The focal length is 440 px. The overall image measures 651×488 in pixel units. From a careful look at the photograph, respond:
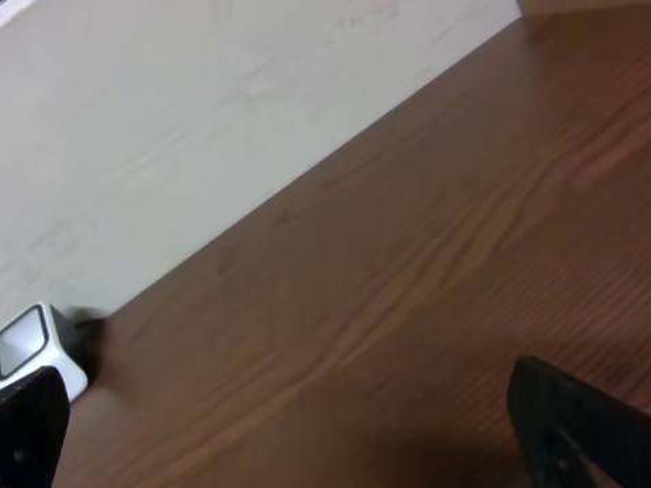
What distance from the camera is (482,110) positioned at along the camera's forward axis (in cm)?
50.5

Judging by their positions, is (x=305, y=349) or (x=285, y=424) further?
(x=305, y=349)

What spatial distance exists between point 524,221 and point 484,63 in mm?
338

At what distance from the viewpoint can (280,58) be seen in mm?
561

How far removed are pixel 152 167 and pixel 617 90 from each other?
19.76 inches

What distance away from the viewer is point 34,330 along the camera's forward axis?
485 millimetres

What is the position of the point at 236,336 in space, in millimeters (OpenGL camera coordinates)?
(-85, -89, -414)

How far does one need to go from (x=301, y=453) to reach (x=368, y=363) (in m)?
0.075

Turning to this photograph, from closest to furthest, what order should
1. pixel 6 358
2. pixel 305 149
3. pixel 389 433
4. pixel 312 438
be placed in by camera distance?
pixel 389 433 → pixel 312 438 → pixel 6 358 → pixel 305 149

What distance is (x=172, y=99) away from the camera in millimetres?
533

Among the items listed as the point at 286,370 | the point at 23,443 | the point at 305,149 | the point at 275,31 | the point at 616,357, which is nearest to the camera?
the point at 23,443

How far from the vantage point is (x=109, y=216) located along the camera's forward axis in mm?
556

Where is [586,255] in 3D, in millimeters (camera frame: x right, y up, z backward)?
(164, -7, -296)

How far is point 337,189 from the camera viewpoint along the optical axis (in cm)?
53.7

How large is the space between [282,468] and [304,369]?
7.6 cm

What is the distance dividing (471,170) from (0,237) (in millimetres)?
560

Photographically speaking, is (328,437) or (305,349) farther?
(305,349)

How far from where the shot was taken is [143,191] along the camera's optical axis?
56.0 cm

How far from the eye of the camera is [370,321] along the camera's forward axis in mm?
344

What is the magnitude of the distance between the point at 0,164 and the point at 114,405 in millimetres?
322

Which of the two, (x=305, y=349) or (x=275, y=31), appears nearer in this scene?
(x=305, y=349)

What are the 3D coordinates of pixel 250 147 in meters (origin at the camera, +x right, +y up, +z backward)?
(-0.103, 0.131, -0.588)

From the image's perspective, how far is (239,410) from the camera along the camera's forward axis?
0.341 meters
